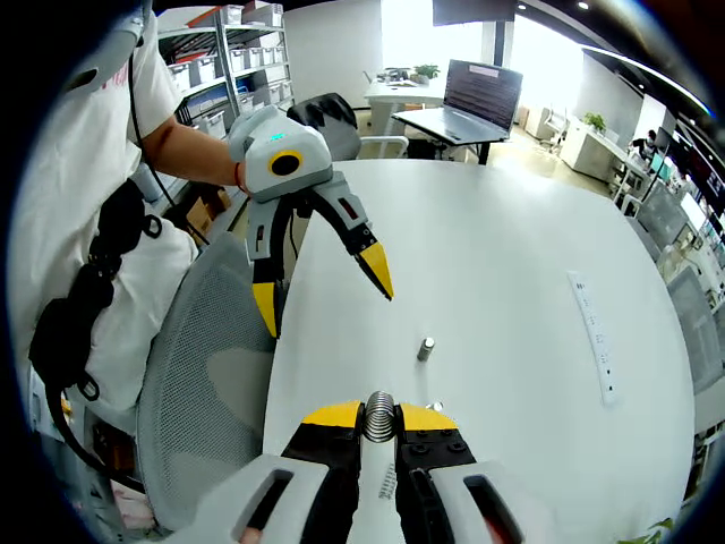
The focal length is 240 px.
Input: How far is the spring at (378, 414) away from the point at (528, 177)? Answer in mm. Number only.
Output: 834
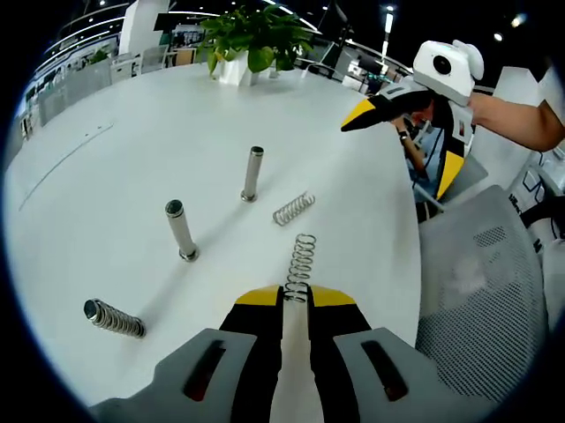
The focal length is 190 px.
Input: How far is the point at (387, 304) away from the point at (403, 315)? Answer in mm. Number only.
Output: 26
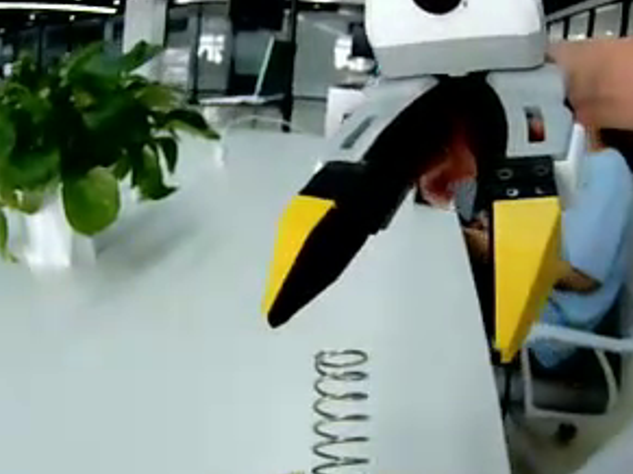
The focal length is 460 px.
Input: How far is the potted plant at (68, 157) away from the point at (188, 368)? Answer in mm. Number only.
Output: 286
